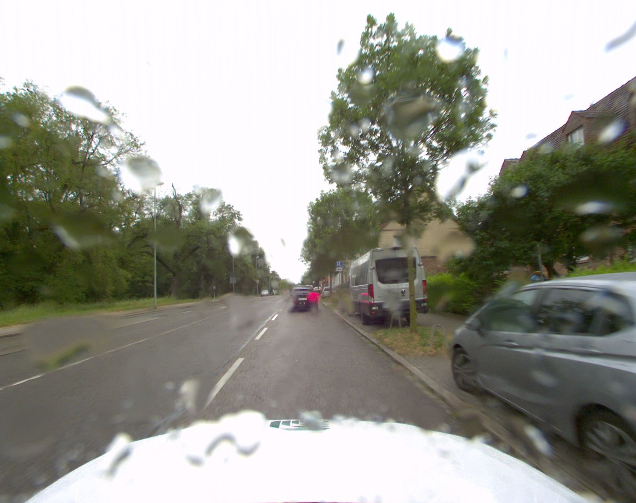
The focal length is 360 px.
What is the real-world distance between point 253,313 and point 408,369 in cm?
1449

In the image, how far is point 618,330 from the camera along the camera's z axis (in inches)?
94.4

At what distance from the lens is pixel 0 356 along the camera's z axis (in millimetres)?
8138

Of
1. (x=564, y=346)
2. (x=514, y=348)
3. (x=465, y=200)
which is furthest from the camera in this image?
(x=465, y=200)

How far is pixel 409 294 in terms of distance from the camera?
39.1 feet

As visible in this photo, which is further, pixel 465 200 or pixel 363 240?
pixel 363 240

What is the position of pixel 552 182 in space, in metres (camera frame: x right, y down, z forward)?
(6.71, -1.91, 11.17)

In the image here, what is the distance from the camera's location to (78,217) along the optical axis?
98.3 feet

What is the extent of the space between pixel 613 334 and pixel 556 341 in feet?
1.91

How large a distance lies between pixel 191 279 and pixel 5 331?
4984 centimetres

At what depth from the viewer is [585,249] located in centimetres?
1183

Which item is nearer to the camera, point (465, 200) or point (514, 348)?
point (514, 348)

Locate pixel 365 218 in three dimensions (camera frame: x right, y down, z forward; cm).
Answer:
(312, -219, 2543)

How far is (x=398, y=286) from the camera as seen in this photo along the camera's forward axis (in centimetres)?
1201

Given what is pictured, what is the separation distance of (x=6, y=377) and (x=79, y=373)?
4.39 feet

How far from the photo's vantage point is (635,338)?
2.40 meters

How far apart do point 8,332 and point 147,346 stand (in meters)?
9.21

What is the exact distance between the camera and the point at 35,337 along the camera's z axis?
1198 cm

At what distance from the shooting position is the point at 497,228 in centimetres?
1256

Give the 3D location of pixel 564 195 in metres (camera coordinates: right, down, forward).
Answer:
(8.81, -1.92, 13.89)

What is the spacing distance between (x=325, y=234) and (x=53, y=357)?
62.1 ft

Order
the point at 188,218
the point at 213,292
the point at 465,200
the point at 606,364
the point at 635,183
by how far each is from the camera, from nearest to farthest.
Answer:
the point at 606,364
the point at 635,183
the point at 465,200
the point at 188,218
the point at 213,292

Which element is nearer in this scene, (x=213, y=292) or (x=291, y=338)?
(x=291, y=338)
